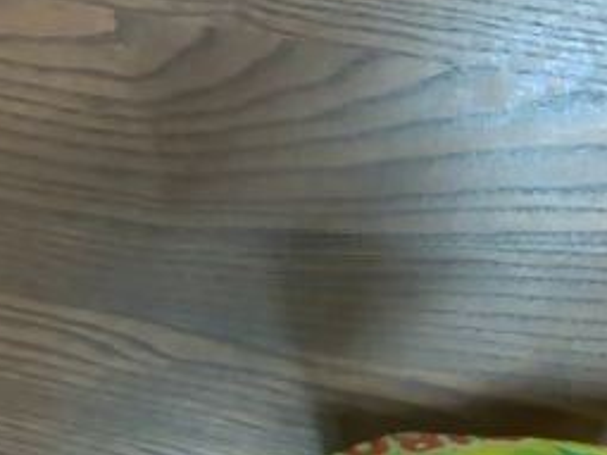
Input: I want to know how far point 591,389 is from point 558,48. Answer in cm. Roughly is fine. Just the number.
Output: 13
Input: How far from the camera would you say point 527,58 is? Answer in cm. Roughly is fine. Just the number.
Output: 29
Input: Looking at this photo, what's the depth of point 524,256? Answer in cm. Roughly is fine. Just the number.
Output: 30
